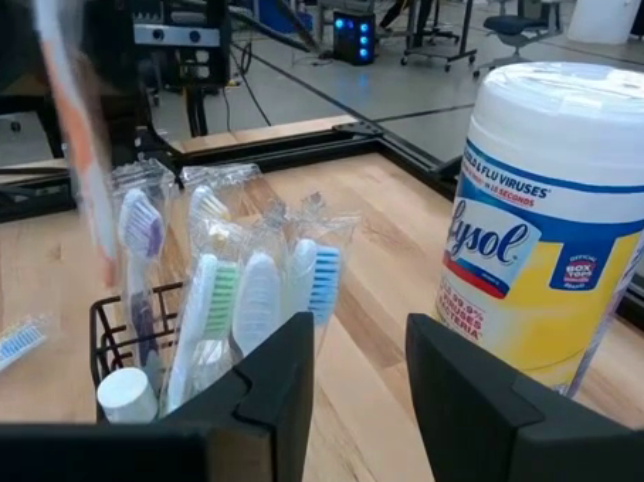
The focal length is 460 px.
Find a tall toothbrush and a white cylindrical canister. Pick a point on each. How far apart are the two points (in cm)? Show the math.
Tall toothbrush: pixel (141, 228), depth ≈ 18.7 cm
White cylindrical canister: pixel (586, 131), depth ≈ 20.0 cm
Difference in the image plane ≈ 19.5 cm
Depth difference = 20.0 − 18.7 = 1.3 cm
Straight-line distance = √(difference in the image plane² + depth difference²) = √(19.5² + 1.3²) = 19.5 cm
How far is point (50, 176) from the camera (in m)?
0.59
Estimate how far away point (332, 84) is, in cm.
427.7
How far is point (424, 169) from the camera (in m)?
0.62
